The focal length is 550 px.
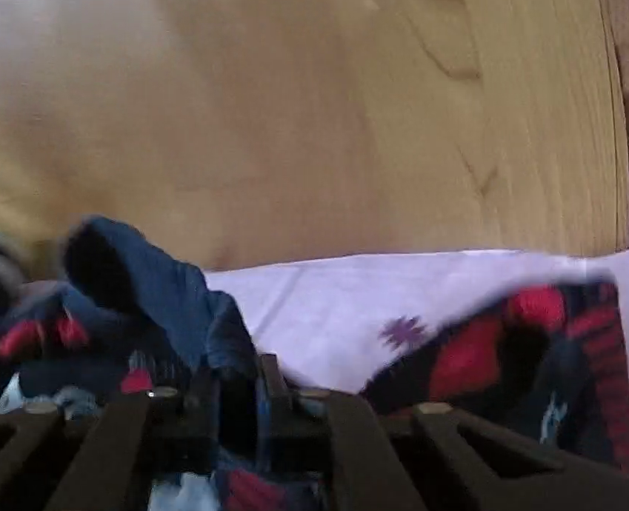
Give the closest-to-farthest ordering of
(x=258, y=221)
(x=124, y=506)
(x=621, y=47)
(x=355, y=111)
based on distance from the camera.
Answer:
(x=124, y=506)
(x=621, y=47)
(x=355, y=111)
(x=258, y=221)

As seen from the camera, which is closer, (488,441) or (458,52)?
(488,441)

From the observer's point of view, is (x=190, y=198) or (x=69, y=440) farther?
(x=190, y=198)

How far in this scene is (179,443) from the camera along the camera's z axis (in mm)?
82

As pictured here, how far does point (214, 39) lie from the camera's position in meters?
0.334

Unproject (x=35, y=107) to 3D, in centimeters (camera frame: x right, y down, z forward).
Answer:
(-22.9, -12.5, 40.7)

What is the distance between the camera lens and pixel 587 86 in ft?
0.901

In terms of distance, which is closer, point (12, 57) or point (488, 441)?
point (488, 441)

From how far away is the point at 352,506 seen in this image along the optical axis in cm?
6.2

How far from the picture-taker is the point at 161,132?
1.283 ft

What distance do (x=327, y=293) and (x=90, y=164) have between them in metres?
0.228

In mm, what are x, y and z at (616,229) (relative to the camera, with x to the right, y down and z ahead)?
(191, -15, 312)

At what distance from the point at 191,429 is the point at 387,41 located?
0.275m

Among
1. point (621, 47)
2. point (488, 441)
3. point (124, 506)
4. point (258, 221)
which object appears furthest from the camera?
point (258, 221)

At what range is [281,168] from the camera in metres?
0.381

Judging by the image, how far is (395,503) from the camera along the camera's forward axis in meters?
0.063

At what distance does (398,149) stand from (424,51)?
68 mm

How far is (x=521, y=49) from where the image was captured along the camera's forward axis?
0.279 m

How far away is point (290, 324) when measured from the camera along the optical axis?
0.348 meters

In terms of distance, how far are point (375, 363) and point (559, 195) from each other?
0.154m

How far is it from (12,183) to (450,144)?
40.0 centimetres

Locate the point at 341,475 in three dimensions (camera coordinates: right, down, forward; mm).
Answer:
(4, 29, 69)

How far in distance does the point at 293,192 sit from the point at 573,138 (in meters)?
0.194
